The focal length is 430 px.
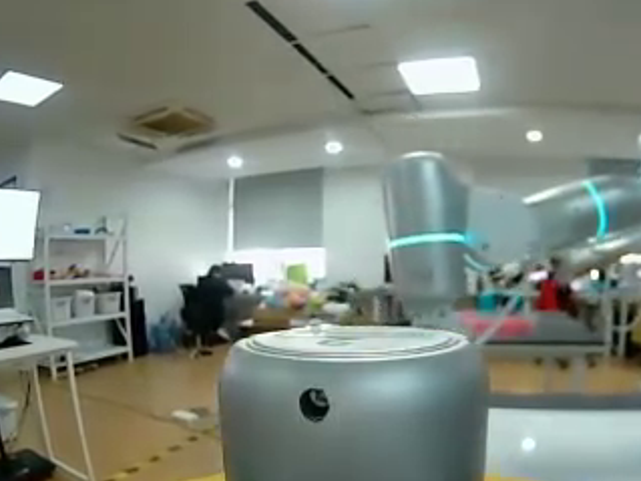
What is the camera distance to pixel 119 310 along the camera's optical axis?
4.620 metres

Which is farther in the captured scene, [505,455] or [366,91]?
[366,91]

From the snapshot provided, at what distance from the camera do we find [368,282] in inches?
205.38

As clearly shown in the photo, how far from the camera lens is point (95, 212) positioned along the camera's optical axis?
183.46 inches

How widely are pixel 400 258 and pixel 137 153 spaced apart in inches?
207.49

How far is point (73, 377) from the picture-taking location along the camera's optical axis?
162.2 centimetres

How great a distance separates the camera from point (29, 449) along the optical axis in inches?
71.00

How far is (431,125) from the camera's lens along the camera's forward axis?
4201 mm

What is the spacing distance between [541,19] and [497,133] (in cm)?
210.8

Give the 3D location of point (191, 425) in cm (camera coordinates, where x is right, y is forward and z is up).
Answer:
(-90.3, 261.1, -122.3)

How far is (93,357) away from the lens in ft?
13.360

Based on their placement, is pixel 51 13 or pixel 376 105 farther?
pixel 376 105

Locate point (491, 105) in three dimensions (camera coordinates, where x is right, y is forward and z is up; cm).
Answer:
(160.8, 375.7, 134.9)

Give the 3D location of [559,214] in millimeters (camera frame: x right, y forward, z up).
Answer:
(341, 546, 46)

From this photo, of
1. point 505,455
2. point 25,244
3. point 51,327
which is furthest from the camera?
point 51,327

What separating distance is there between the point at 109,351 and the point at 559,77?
17.292 feet

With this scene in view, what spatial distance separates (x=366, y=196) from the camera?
5.315 metres

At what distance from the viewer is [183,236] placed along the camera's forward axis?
567.5 cm

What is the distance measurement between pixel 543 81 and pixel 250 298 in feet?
14.121

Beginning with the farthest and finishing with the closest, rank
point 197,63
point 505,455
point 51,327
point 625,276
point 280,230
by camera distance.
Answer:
point 280,230, point 625,276, point 51,327, point 197,63, point 505,455

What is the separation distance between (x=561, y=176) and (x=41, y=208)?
607.6cm

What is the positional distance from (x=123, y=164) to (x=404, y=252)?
5319mm

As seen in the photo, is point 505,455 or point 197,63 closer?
point 505,455
